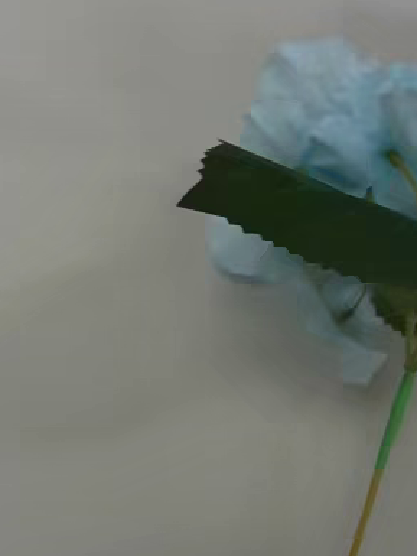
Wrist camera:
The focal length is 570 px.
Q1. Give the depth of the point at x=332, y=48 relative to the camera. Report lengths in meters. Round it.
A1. 0.20 meters

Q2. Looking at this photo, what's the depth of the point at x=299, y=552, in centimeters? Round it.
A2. 24 centimeters

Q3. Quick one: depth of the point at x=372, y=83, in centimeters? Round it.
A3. 19 centimeters

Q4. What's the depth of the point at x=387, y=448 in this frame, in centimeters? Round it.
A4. 22 centimeters

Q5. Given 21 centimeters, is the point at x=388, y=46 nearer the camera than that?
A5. no

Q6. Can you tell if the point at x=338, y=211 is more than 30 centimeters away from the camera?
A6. no

